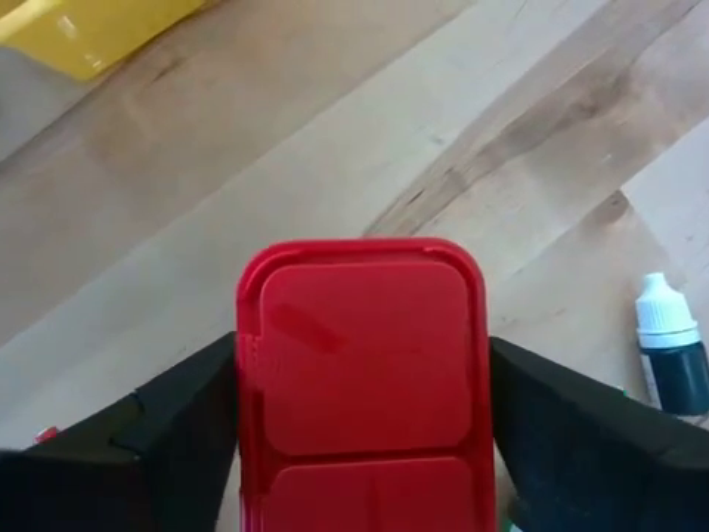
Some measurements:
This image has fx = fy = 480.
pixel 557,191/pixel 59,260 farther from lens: pixel 557,191
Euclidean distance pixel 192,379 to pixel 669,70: 20.8 cm
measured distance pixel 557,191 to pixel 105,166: 16.1 cm
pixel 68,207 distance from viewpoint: 15.5 cm
